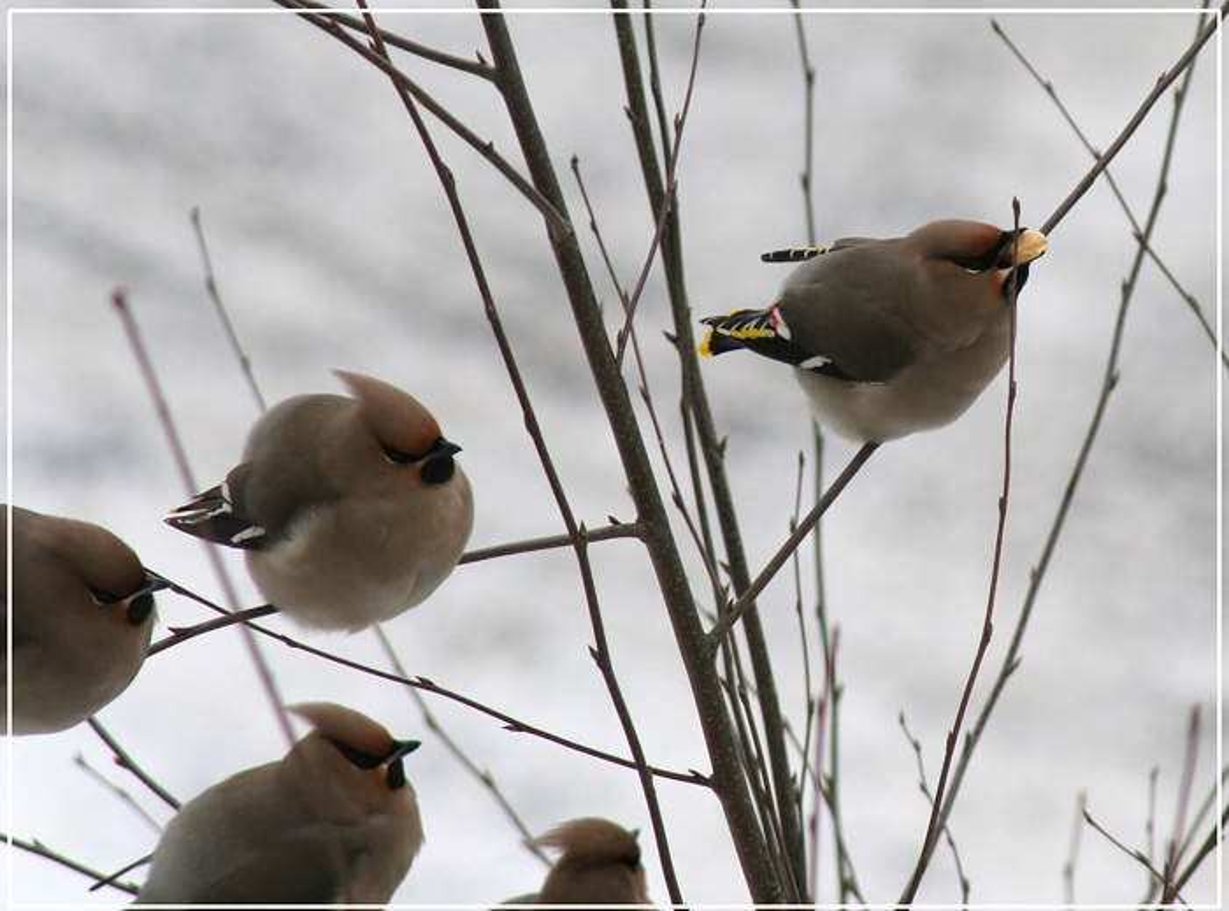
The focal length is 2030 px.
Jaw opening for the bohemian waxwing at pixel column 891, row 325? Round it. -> 0.09 meters.
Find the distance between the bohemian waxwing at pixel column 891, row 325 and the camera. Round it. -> 0.93 meters.
